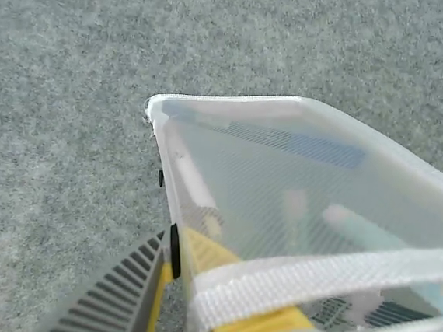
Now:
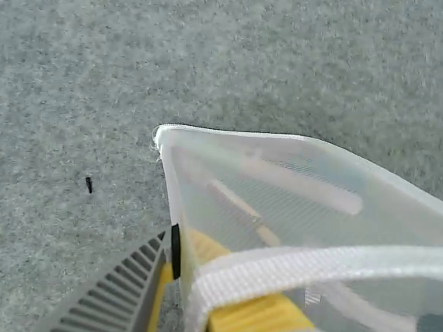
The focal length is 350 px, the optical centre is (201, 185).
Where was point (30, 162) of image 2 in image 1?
[109, 142]
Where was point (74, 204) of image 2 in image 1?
[142, 195]
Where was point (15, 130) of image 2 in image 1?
[102, 108]
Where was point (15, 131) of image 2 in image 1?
[102, 108]
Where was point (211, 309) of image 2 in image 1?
moved
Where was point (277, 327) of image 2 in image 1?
on the gripper
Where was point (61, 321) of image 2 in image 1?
on the gripper
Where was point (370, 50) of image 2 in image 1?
out of view
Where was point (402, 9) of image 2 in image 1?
out of view
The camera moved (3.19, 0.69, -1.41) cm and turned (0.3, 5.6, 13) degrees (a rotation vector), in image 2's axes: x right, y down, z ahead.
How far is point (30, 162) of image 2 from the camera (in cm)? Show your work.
In image 1: (109, 142)
Lens distortion: small
Corrected for the turn = (109, 142) rotated by (-0.3, -5.6, -13) degrees = (64, 169)
Disparity in x = 64 − 30 = 34 px
Pixels from centre = 64 − 201 = -137 px
Depth = (focal length × move right − pixels from centre × move ahead) / disparity = (350 × 3.19 − (-137) × (-1.41)) / 34 = (1116.5 − 193.17) / 34 = 923.33 / 34 = 27.2 cm
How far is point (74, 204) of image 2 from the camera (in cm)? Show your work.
In image 1: (142, 195)
Lens distortion: small
Corrected for the turn = (142, 195) rotated by (-0.3, -5.6, -13) degrees = (110, 214)
Disparity in x = 110 − 74 = 36 px
Pixels from centre = 110 − 201 = -91 px
Depth = (focal length × move right − pixels from centre × move ahead) / disparity = (350 × 3.19 − (-91) × (-1.41)) / 36 = (1116.5 − 128.31) / 36 = 988.19 / 36 = 27.4 cm
